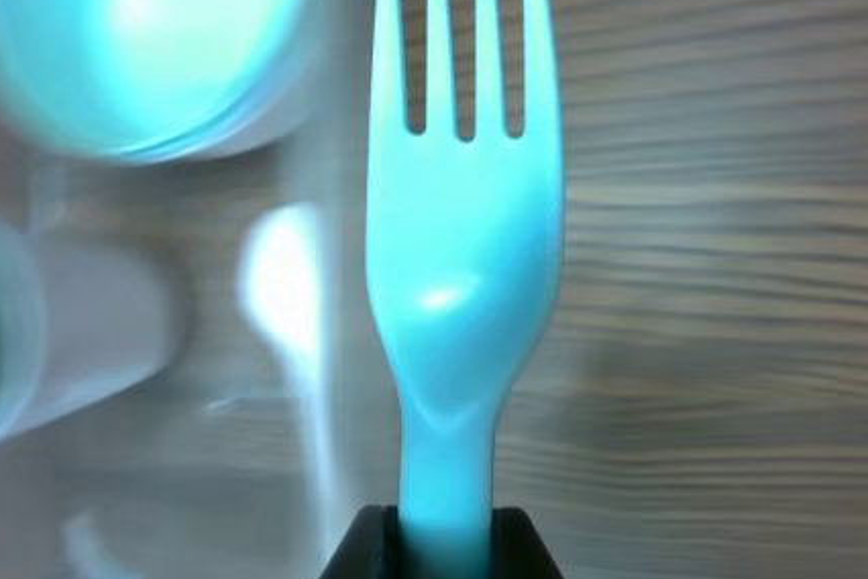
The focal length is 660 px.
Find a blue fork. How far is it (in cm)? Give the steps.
Location: (467, 196)
Edges: (373, 307), (551, 307)
Size in pixels = 551 - 373 = 178 px
Physical size: about 2.4 cm
Depth = focal length * physical size / size in pixels = 660 * 2.4 / 178 = 8.9 cm
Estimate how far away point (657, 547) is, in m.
0.226
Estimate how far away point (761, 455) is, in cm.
21.8
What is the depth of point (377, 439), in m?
0.251
